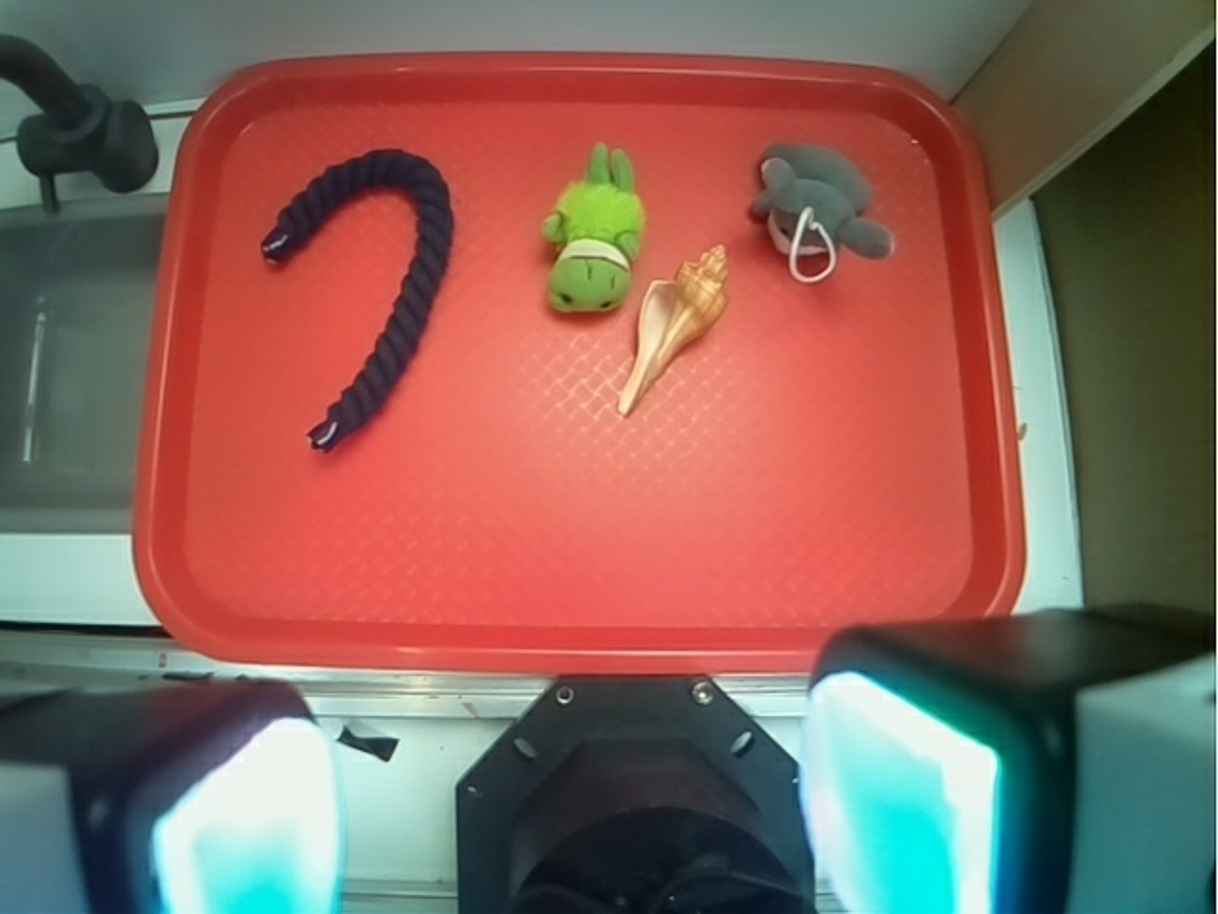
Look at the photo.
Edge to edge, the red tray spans 42.2 centimeters.
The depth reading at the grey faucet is 28.9 centimeters.
